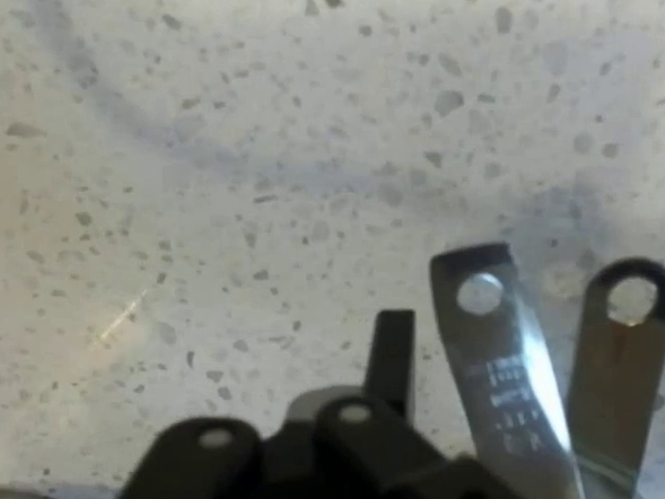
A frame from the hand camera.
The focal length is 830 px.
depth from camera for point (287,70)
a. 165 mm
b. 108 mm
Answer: a
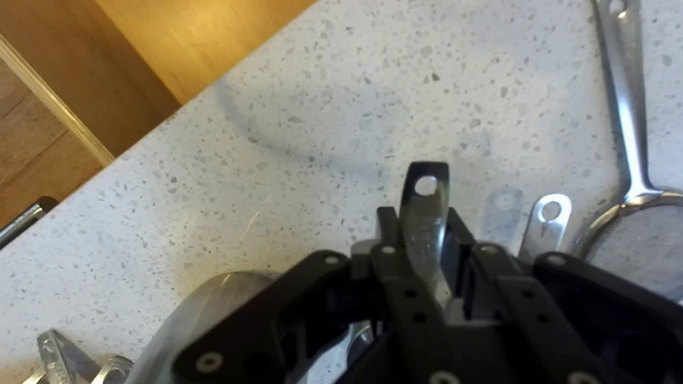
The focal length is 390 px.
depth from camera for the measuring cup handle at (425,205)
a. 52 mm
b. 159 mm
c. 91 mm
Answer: b
